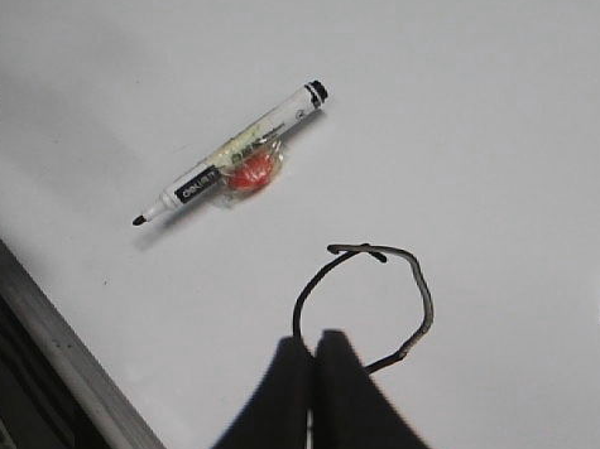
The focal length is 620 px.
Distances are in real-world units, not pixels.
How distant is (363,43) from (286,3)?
0.255 ft

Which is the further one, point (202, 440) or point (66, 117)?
point (66, 117)

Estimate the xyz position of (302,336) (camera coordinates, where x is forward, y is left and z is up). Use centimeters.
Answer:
(32.4, -0.1, -5.8)

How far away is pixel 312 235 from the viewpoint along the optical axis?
13.73 inches

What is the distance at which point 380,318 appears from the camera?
31.2 centimetres

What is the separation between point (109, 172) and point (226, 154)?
10.4 cm

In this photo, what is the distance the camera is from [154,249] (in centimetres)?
38.0

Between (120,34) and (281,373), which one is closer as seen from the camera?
(281,373)

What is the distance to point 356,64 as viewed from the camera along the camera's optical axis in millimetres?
395

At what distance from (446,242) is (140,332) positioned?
178 mm

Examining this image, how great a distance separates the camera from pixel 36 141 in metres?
0.46

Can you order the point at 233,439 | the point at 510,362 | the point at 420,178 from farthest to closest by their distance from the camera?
1. the point at 420,178
2. the point at 510,362
3. the point at 233,439

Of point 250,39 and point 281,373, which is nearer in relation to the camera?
point 281,373

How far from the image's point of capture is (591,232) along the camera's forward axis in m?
0.29

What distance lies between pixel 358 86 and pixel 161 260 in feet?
0.53

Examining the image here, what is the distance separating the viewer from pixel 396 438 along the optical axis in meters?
0.08

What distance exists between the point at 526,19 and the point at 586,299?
17.9cm

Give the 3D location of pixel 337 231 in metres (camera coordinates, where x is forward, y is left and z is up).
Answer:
(0.344, -0.021, -0.004)

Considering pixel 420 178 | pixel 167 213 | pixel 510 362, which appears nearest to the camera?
pixel 510 362

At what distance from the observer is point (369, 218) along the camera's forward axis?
341mm

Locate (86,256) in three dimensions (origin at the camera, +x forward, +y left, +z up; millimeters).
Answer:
(393, 133, -20)

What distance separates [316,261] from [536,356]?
0.12m

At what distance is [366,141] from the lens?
1.199ft
